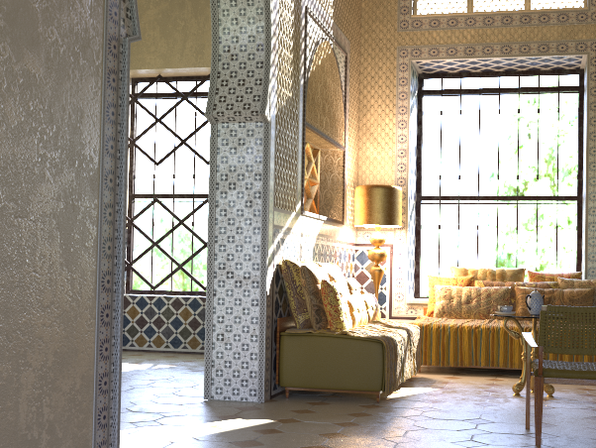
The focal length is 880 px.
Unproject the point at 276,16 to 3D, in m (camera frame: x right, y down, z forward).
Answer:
(-0.24, -2.36, 10.08)

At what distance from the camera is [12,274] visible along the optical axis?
5.12 metres

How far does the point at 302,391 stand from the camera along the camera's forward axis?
10666 mm

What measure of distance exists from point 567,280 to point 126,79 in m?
8.84

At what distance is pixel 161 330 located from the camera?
15357mm

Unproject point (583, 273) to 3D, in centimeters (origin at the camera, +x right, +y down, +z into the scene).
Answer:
(457, 78, 1381)

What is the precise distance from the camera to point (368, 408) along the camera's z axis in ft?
30.6

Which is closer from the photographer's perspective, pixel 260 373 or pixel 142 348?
pixel 260 373

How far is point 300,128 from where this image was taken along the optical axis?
11099 millimetres

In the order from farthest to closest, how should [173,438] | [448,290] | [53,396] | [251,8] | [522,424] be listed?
1. [448,290]
2. [251,8]
3. [522,424]
4. [173,438]
5. [53,396]

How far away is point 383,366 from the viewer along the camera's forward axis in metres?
9.66

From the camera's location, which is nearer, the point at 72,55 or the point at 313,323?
the point at 72,55

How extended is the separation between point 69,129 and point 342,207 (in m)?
8.05

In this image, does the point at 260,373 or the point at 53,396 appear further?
the point at 260,373

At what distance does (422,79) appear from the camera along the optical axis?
15.4 m

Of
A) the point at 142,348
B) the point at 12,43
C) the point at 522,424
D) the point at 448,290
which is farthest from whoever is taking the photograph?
the point at 142,348

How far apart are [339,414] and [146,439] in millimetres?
2244

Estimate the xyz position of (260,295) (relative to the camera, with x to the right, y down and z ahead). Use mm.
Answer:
(-406, 792, 9662)

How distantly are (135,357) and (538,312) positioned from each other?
6890 mm

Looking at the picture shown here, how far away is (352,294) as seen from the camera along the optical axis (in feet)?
37.4

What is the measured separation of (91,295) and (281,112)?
4.82m

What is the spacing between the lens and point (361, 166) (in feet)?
47.8

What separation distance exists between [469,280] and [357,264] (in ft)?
6.36
